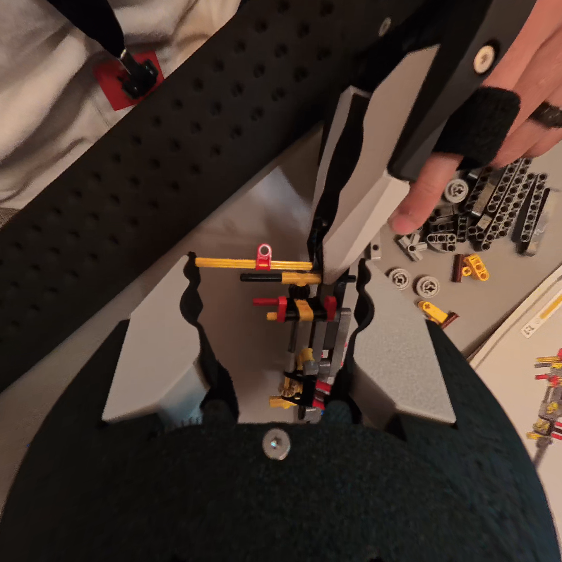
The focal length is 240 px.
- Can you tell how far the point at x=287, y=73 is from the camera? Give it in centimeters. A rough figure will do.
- I'd estimate 18 centimeters.
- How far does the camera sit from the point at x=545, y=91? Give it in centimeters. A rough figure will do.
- Close to 9 centimeters.
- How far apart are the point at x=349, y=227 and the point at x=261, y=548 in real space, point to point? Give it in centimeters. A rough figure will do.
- Close to 11 centimeters.
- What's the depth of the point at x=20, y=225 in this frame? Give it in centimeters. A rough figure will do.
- 19 centimeters.
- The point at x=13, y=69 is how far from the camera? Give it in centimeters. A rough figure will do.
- I'd estimate 15 centimeters.
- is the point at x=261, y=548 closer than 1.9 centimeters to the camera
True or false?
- false
